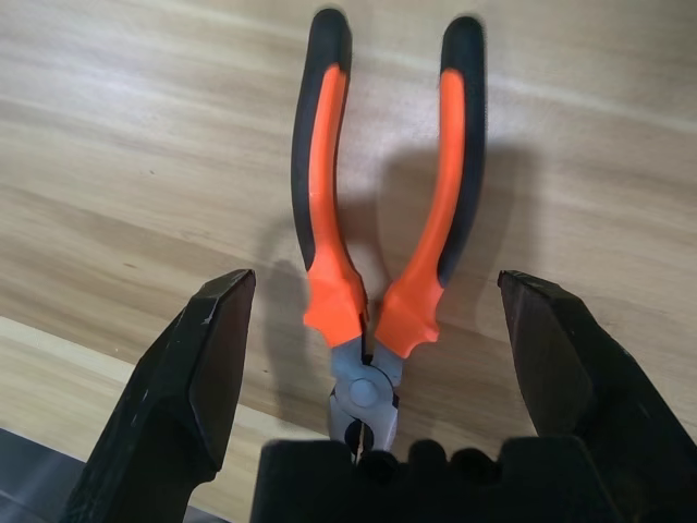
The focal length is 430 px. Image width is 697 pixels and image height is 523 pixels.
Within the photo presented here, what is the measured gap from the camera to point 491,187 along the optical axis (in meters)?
0.14

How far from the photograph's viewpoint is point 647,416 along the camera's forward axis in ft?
0.23

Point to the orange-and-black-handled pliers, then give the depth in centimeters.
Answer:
(410, 309), 13.1 centimeters

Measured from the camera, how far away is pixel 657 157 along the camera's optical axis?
0.13 metres

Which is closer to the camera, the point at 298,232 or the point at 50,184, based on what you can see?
the point at 298,232

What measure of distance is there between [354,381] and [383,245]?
0.153 feet

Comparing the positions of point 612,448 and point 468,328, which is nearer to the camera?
point 612,448

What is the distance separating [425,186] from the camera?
14.4 centimetres

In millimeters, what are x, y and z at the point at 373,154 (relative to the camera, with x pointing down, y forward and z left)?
(-36, 147, -10)

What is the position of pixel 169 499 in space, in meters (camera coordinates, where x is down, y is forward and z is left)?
(0.043, 0.076, 0.031)

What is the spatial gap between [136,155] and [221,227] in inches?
1.75

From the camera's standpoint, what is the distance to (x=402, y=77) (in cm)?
14.2

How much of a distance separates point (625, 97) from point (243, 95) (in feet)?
0.41

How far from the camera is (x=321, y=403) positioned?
16.1 centimetres

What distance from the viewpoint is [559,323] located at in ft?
0.30

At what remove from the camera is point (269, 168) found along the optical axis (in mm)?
155

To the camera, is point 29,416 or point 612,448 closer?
point 612,448

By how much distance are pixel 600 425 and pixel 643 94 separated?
0.336 ft
